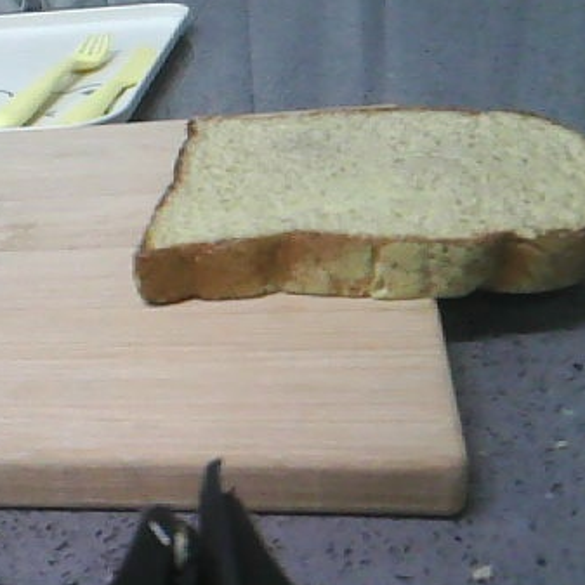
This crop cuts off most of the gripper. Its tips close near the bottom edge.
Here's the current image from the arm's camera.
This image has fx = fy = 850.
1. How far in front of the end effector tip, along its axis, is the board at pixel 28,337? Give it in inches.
About 5.2 inches, forward only.
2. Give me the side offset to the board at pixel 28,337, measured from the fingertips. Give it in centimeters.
Roughly 4.6 centimeters left.
